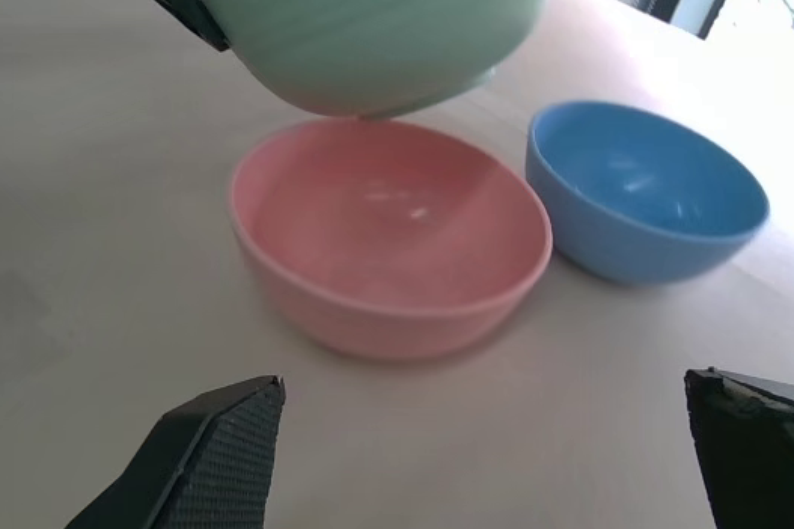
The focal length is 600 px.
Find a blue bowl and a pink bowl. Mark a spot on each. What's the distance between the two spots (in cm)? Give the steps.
Blue bowl: pixel (650, 192), depth ~ 34.7 cm
Pink bowl: pixel (387, 240), depth ~ 28.6 cm
Gap across the image ~ 15.3 cm
Depth gap = 34.7 - 28.6 = 6.1 cm
Straight-line distance = sqrt(gap across the image**2 + depth gap**2) = sqrt(15.3**2 + 6.1**2) = 16.5 cm
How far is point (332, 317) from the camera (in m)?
0.215
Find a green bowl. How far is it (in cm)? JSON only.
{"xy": [378, 30], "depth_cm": 18.7}
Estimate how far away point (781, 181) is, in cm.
44.4
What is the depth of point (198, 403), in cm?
8.2
